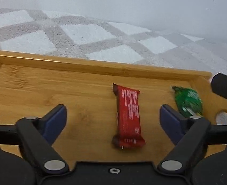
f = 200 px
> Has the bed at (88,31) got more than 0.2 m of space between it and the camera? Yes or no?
Yes
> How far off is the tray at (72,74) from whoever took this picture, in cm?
About 28 cm
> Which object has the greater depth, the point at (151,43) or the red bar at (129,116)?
The point at (151,43)
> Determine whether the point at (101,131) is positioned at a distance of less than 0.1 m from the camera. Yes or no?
No
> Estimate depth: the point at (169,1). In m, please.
About 0.46 m
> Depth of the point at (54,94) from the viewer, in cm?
About 25 cm
